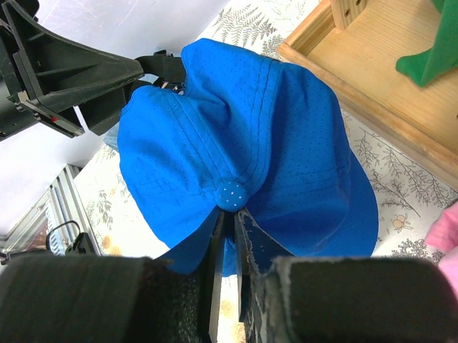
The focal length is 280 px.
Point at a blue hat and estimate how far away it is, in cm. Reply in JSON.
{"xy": [253, 137], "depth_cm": 15.4}
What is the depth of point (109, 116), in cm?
27.2
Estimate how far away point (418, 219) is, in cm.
32.7
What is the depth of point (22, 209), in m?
0.73
